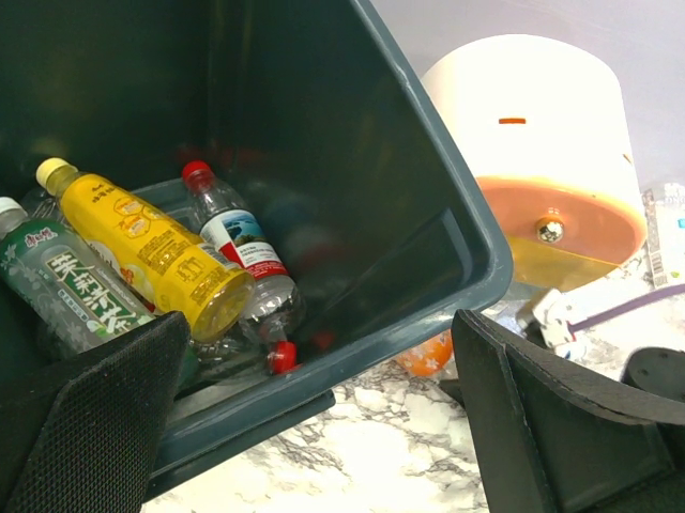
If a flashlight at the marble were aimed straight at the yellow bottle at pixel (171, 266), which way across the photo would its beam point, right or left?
left

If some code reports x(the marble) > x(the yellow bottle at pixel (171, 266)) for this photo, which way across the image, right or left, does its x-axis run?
right

